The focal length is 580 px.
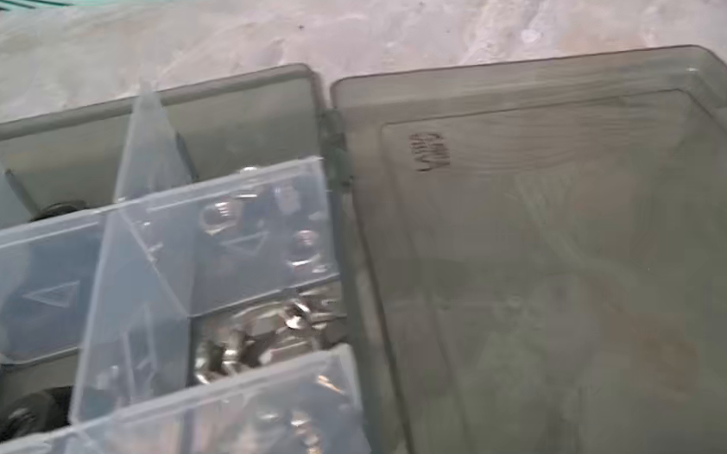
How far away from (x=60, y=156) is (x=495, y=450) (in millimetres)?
209

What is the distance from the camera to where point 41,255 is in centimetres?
21.4

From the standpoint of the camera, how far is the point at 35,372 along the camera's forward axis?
23.2 cm

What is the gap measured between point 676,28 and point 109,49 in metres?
0.359

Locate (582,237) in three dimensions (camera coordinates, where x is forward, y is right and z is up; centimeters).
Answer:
(23.1, 9.2, -0.4)

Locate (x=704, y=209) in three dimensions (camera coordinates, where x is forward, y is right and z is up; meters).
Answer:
(0.230, 0.149, 0.007)

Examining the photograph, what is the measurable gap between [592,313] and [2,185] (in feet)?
0.779

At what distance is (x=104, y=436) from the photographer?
156mm

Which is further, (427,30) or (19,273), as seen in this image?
(427,30)

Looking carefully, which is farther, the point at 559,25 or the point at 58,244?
the point at 559,25

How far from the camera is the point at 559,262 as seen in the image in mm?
225

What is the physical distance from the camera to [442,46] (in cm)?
36.0

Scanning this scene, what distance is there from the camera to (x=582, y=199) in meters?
0.243

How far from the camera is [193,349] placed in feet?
0.741

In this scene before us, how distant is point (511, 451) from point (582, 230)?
0.095 m

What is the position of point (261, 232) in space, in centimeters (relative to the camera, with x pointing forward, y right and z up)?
(22.3, -3.5, -0.2)

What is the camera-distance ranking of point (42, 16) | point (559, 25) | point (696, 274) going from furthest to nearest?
point (42, 16), point (559, 25), point (696, 274)

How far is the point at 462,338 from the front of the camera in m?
0.210

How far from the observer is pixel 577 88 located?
0.940 feet

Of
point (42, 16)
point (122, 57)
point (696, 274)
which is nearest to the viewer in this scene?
point (696, 274)

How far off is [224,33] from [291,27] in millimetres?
43

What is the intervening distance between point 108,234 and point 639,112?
232 millimetres

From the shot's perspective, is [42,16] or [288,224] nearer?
[288,224]
